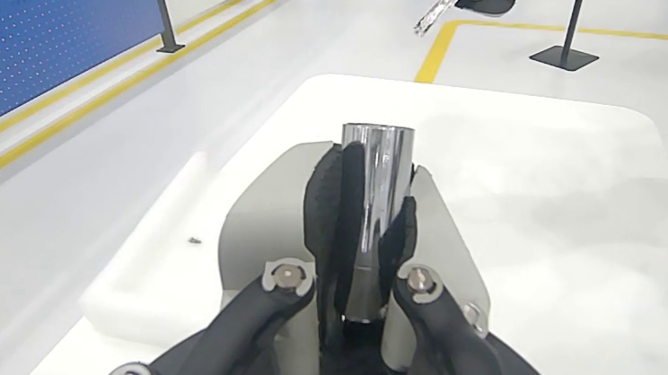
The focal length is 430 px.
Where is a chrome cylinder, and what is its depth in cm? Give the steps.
Pixel: (373, 164)
Edges: (377, 124), (377, 318)
Size in pixels = 318 - 124 = 194 px
Actual size ≈ 4.9 cm
Depth = focal length * actual size / size in pixels = 430 * 4.9 / 194 = 10.9 cm
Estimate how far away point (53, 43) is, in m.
2.123
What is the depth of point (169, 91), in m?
2.352
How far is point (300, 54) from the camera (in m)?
2.711
